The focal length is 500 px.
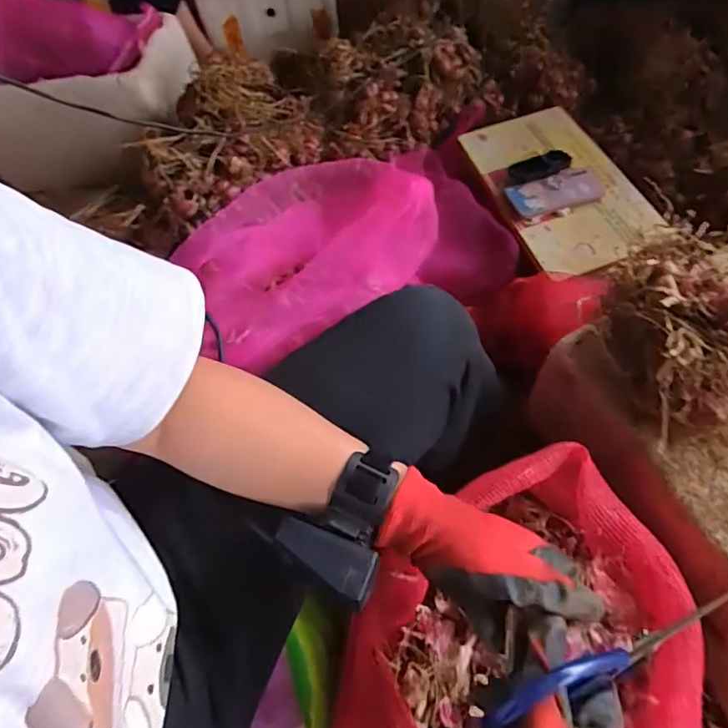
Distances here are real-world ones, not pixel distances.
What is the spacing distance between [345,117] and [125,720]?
3.302 ft

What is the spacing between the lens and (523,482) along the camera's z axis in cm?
46.4

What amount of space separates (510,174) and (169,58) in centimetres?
88.5

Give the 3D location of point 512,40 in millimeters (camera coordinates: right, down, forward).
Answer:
(362, -790, 1110)

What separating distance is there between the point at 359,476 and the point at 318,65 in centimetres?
94.7

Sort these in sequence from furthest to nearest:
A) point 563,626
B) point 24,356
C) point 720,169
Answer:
point 720,169 → point 563,626 → point 24,356

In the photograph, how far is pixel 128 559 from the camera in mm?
308

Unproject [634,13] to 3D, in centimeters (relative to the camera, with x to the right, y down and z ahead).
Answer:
(76.7, -99.2, 125.3)

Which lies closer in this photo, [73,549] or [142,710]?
[73,549]

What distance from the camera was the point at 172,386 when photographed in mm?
345

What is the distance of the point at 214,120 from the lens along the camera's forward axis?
98.6 centimetres

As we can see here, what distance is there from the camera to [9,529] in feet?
0.753

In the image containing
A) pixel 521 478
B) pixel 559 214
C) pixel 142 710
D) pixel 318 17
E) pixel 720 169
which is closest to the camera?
pixel 142 710

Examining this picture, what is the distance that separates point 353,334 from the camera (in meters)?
0.414

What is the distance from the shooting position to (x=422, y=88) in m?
0.980

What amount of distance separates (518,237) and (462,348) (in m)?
0.507

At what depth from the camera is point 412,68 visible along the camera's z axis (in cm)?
98.6

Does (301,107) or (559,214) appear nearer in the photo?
(559,214)

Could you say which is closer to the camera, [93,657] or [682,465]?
[93,657]

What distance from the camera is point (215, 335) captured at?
0.445 m

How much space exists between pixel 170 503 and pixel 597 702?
32.6cm

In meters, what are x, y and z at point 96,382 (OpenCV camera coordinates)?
(-0.148, 0.008, 0.294)

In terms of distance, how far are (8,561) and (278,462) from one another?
16.2cm
